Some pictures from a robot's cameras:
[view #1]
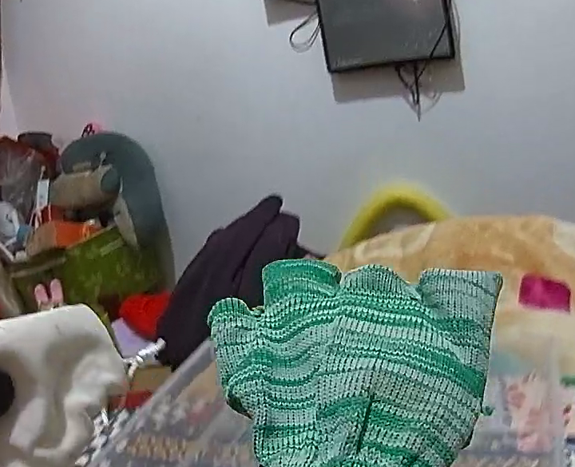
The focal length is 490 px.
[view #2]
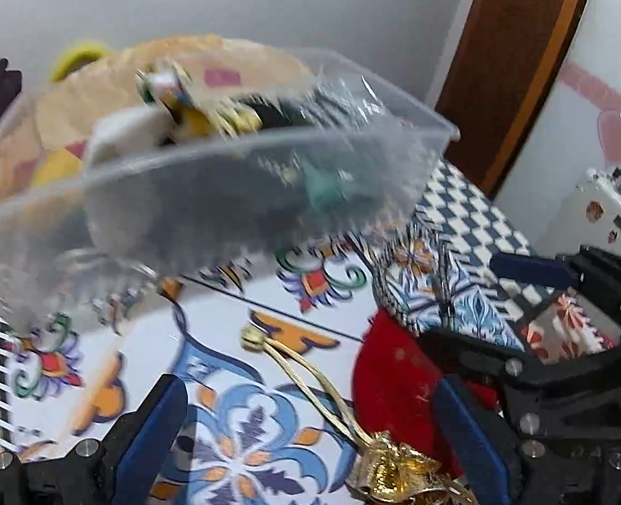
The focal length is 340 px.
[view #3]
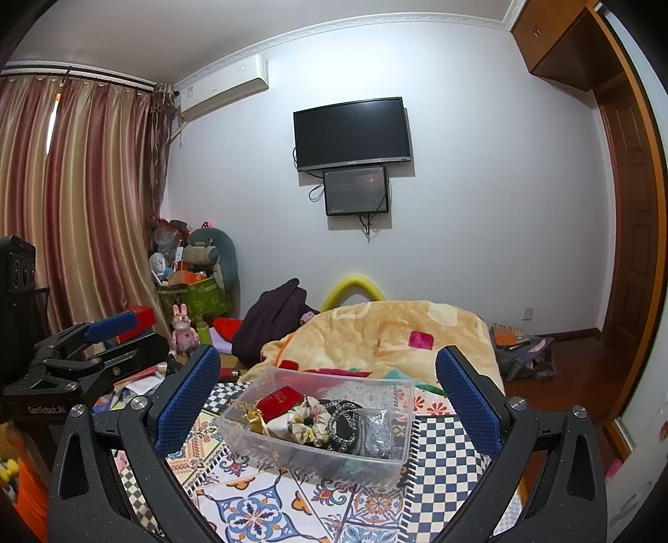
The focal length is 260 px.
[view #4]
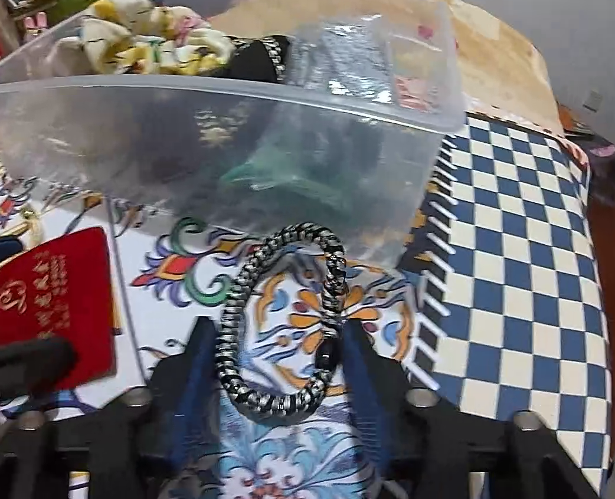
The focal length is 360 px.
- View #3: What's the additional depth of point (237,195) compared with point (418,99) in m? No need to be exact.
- around 0.5 meters
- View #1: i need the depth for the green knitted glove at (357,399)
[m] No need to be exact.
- around 0.1 meters
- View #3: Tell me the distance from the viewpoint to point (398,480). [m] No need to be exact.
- around 0.2 meters
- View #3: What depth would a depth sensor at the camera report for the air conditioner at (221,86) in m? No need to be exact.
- around 1.5 meters
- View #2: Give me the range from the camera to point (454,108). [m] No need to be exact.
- around 2.0 meters
